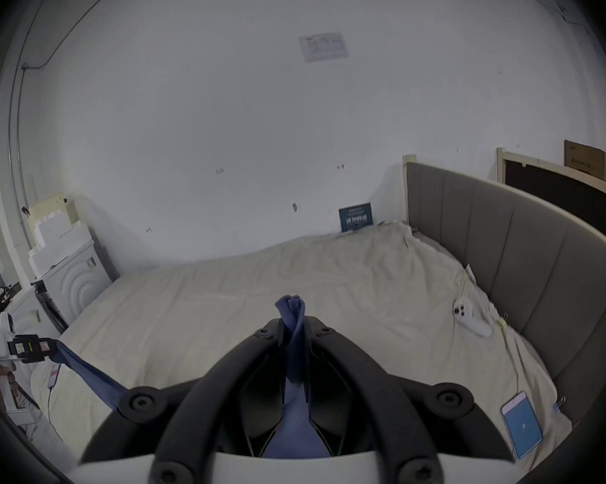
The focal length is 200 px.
- how much deeper in the frame is the surface at (158, 195) than the surface at (384, 331)
Answer in m.
- ~0.542 meters
- how much deeper in the frame is the surface at (269, 158) than the surface at (255, 299)
Answer in m.
- ~0.243 meters
- What's the camera depth reading for the surface at (302, 141), in m?
- ~0.911 meters
- From the camera's point of view, is the surface at (343, 195) more than 2 meters away? Yes or no?
- no
- What depth would a depth sensor at the camera report for the surface at (165, 111), in m?
- ~0.792 meters
- Find the distance between the surface at (269, 158) and the surface at (384, 331). Answer in m.
- ~0.880 meters
- Determine the distance from the surface at (255, 299) to the surface at (302, 141). Answer in m.
- ~0.742 meters
